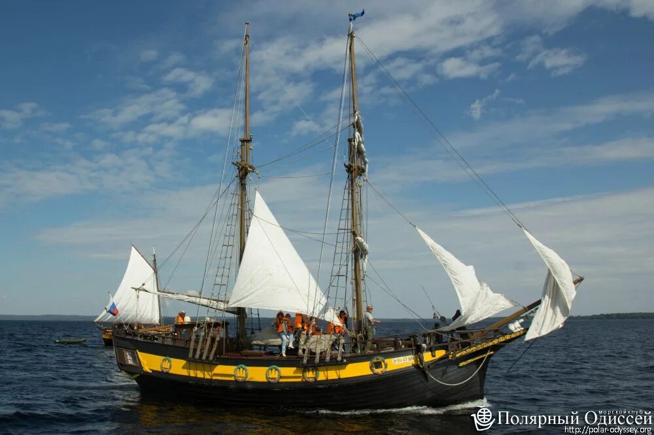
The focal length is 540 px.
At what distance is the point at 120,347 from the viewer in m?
26.9

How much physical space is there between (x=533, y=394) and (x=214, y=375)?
52.9 feet

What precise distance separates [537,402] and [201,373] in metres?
15.4

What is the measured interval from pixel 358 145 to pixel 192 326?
1201 centimetres

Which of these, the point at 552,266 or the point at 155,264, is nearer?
the point at 552,266

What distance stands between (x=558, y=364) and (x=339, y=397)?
2721cm

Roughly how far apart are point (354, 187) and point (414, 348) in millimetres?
8010

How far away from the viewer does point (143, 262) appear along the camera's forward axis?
186 feet

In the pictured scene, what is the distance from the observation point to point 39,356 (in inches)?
1863

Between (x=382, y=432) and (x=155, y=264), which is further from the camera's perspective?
(x=155, y=264)

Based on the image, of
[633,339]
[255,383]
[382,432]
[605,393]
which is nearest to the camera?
[382,432]

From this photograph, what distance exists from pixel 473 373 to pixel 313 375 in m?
6.51

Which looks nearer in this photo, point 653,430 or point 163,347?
point 653,430

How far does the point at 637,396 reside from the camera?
86.7 ft

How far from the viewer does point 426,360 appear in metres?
21.1

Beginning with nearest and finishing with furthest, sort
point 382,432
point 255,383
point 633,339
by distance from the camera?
point 382,432 → point 255,383 → point 633,339

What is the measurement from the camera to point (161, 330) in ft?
124

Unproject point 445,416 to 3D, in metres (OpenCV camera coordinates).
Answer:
(4.57, 7.70, 20.97)

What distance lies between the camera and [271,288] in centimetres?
2561

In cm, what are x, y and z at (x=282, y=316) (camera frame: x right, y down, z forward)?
(-193, 428, 2339)

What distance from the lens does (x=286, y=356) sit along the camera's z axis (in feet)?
72.5

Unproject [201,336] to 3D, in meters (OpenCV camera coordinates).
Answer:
(-5.45, 5.16, 23.58)

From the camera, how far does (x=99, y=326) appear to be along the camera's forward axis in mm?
57844
